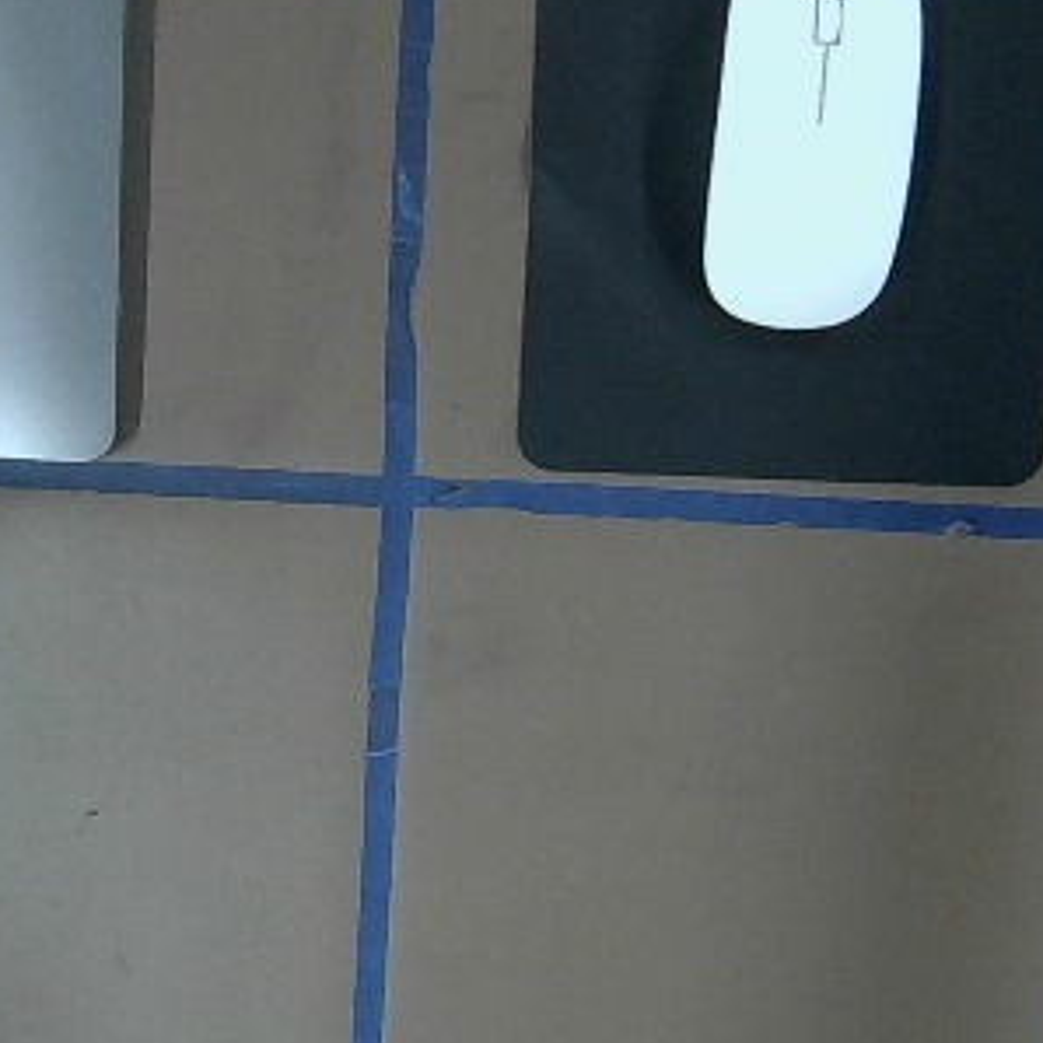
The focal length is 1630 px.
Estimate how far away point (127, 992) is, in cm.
54.5
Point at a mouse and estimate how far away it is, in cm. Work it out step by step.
Position in the image: (813, 138)
Edges: (715, 120), (916, 142)
Span in the image = √((916 − 715)² + (142 − 120)²) = 202 px
Actual span ≈ 5.9 cm
Distance from the camera = focal length × actual span / span in the image = 1630 × 5.9 / 202 = 47.6 cm
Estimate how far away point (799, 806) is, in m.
0.531
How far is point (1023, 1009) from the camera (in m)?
0.542
